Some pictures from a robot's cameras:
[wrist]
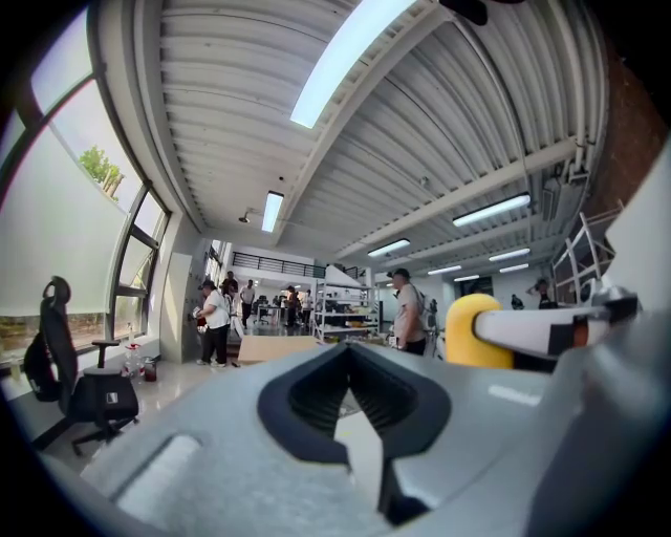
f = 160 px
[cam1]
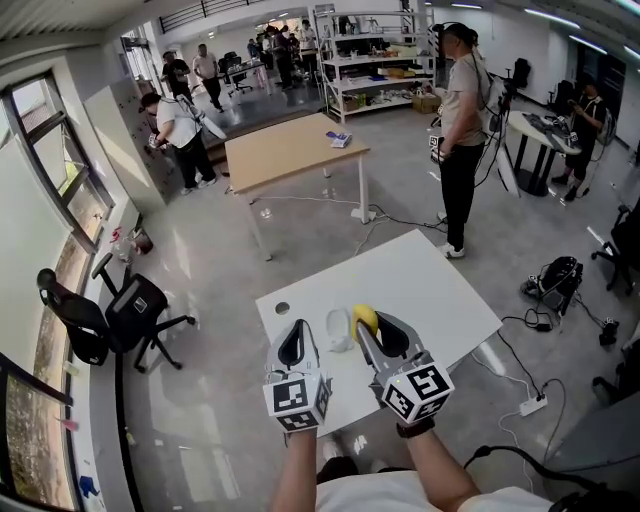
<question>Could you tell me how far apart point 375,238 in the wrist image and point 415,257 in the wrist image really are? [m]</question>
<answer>1.60 m</answer>
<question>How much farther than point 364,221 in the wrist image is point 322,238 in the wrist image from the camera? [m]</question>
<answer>0.79 m</answer>
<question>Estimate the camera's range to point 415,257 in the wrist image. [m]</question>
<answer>4.00 m</answer>
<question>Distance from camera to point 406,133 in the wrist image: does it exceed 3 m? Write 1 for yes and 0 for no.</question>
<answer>0</answer>
